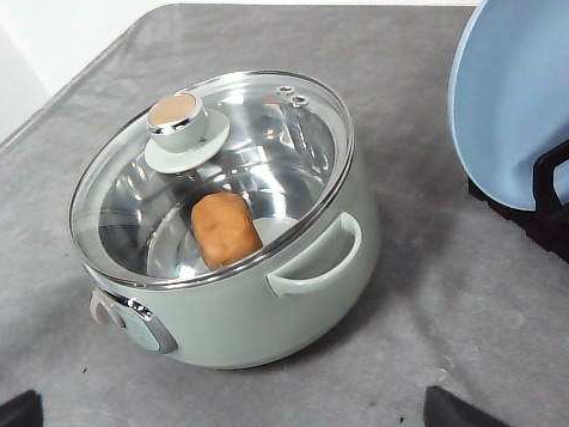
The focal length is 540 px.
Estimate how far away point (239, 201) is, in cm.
46.3
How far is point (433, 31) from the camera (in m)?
0.669
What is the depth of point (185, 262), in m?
0.501
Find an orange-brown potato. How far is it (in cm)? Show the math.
Pixel: (227, 236)
Edge pixels: (196, 238), (250, 217)
Size in the image = √((250 - 196)² + (238 - 217)²) = 58 px
True size ≈ 4.8 cm
Depth = focal length · true size / size in the image = 540 · 4.8 / 58 = 44.7 cm
